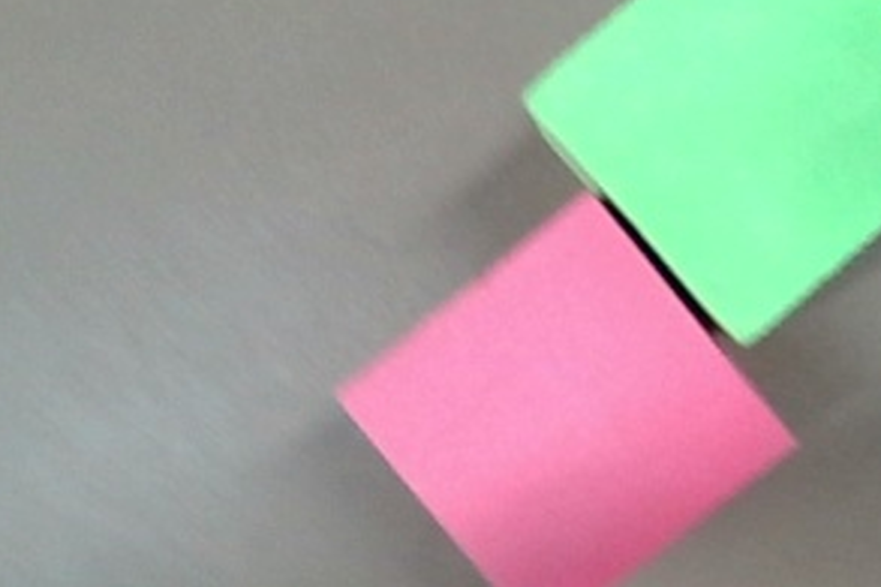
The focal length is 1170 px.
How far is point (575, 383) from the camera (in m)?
0.212
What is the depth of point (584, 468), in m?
0.213
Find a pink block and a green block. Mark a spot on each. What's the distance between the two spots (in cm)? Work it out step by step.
Pink block: at (557, 410), depth ≈ 21.3 cm
Green block: at (765, 109), depth ≈ 20.5 cm
Gap across the image ≈ 6.4 cm
Depth gap = 21.3 - 20.5 = 0.8 cm
Straight-line distance = sqrt(gap across the image^2 + depth gap^2) = sqrt(6.4^2 + 0.8^2) = 6.4 cm
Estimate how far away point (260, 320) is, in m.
0.274
